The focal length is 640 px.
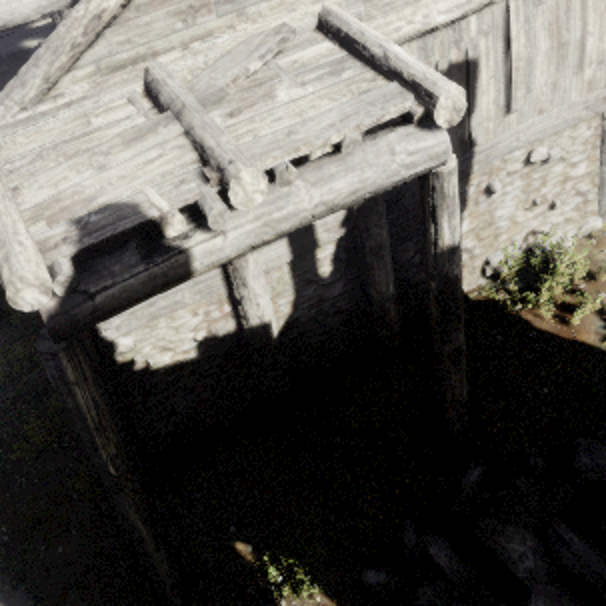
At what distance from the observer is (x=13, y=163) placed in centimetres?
652

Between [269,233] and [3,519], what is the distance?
7568mm

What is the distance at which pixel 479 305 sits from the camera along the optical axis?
11672 millimetres

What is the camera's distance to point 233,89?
7.09m

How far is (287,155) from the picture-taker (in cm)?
626

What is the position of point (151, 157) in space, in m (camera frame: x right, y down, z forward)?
(-1.56, -1.48, 6.32)

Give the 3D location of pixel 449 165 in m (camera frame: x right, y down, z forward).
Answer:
(1.56, -1.52, 7.15)

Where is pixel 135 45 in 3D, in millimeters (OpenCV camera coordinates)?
(-1914, -2911, 6990)

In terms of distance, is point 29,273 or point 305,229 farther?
point 305,229

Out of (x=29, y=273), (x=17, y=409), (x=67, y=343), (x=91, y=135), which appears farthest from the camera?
(x=17, y=409)

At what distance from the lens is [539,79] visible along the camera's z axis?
32.8 feet

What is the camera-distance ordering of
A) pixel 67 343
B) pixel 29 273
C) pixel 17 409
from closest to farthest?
1. pixel 29 273
2. pixel 67 343
3. pixel 17 409

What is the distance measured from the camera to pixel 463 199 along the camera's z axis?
10.6 meters

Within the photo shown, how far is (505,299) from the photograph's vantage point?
38.2ft

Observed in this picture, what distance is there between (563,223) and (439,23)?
5116 mm

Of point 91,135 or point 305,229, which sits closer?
point 91,135

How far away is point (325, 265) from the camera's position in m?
9.93

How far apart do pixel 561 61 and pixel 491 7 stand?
1.75m

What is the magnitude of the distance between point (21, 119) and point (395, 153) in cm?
406

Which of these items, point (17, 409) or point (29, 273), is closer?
point (29, 273)

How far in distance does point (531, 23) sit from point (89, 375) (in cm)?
778

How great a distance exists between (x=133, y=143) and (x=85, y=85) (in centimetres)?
117

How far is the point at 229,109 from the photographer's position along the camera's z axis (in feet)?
21.7
